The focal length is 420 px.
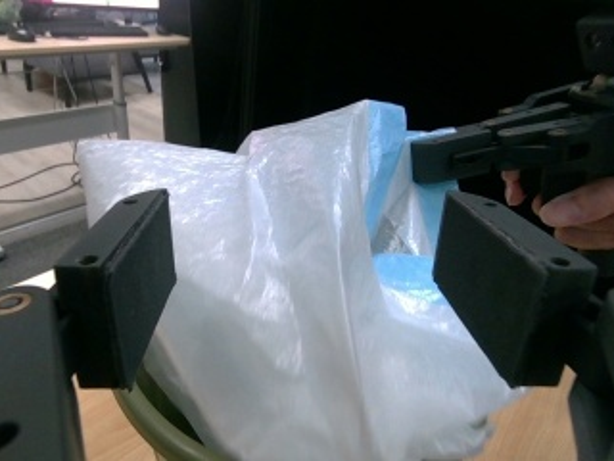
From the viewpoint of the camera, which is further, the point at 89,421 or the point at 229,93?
the point at 229,93

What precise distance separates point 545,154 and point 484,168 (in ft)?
0.090

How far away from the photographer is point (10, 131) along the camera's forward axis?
1632 millimetres

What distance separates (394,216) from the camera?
231 millimetres

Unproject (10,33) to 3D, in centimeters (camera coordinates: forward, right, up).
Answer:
(130.0, -97.5, 64.8)

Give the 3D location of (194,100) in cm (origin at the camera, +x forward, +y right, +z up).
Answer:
(183.8, -50.5, 58.2)

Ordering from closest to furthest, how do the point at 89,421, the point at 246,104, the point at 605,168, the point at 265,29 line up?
1. the point at 605,168
2. the point at 89,421
3. the point at 265,29
4. the point at 246,104

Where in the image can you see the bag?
(298, 289)

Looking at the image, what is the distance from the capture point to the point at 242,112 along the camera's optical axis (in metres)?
1.741

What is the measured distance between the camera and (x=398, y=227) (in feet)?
0.755

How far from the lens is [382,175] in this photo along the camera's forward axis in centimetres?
22.6

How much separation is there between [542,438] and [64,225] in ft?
6.044

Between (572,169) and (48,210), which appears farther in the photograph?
(48,210)

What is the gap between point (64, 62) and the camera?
2722mm

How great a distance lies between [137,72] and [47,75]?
2.426ft

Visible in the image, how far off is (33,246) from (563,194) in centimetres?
180.6

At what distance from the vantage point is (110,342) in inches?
2.97

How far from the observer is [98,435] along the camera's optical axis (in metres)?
0.358
